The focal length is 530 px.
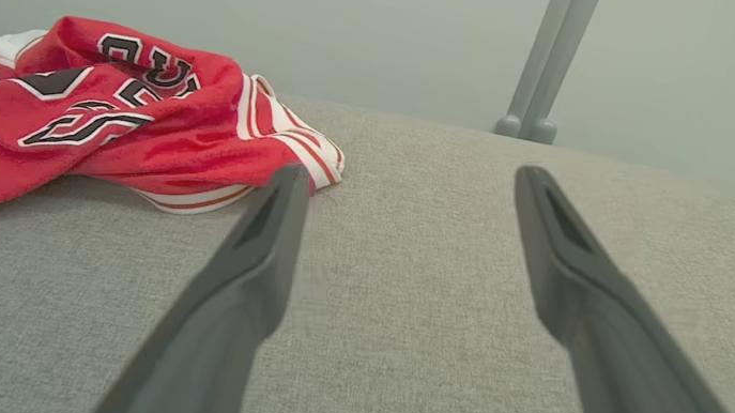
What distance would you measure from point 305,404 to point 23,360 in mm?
112

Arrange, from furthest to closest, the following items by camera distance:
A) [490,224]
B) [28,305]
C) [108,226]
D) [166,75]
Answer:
[490,224] → [166,75] → [108,226] → [28,305]

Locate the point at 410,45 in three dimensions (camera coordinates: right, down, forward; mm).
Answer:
(58, -218, 682)

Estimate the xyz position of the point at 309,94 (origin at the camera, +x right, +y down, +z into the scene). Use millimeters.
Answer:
(-79, -157, 717)

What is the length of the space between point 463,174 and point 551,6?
409 millimetres

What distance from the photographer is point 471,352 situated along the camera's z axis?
0.258m

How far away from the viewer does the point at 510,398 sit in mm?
245

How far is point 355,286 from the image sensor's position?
27.3cm

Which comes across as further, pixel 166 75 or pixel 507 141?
pixel 507 141

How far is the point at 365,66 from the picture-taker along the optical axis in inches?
27.48

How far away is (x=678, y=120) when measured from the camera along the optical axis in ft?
2.549

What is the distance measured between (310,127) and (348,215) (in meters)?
0.107

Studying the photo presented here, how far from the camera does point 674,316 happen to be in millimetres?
302

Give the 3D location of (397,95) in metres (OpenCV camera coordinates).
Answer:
(0.043, -0.159, 0.726)

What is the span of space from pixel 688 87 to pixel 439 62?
39.0 cm

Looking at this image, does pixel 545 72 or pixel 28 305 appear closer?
pixel 28 305

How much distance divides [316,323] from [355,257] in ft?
0.161

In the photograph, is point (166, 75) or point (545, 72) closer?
point (166, 75)

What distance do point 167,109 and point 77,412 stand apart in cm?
14.5

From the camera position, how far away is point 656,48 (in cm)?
70.5

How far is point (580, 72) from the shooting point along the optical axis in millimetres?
722

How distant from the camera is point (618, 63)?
0.716 metres

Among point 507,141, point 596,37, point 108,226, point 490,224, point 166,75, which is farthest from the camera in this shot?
point 596,37
